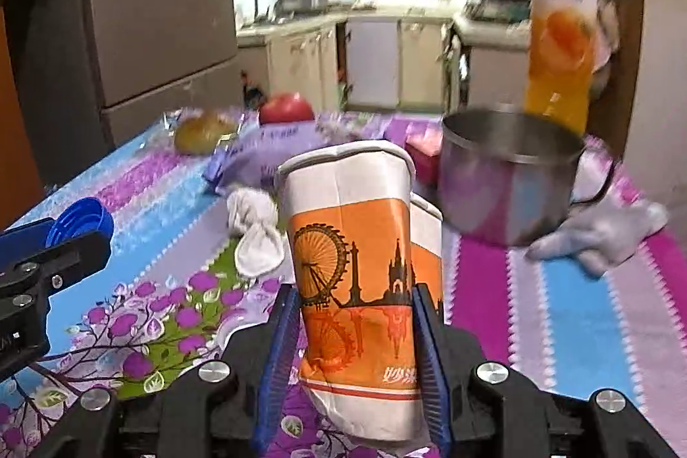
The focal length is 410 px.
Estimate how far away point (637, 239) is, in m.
0.298
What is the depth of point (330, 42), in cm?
238.9
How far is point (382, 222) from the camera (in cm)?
10.9
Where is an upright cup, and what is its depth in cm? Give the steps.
Location: (357, 268)
Opposite edges: (301, 303), (411, 292)
Span in pixels = sqrt((411 - 301)**2 + (303 - 292)**2) = 111 px
Real span ~ 3.0 cm
Depth = focal length * real span / span in pixels = 410 * 3.0 / 111 = 11.1 cm
